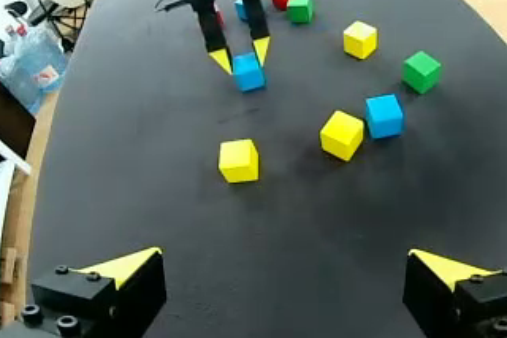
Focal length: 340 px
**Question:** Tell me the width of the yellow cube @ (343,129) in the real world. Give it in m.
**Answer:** Around 0.035 meters, I'd say.

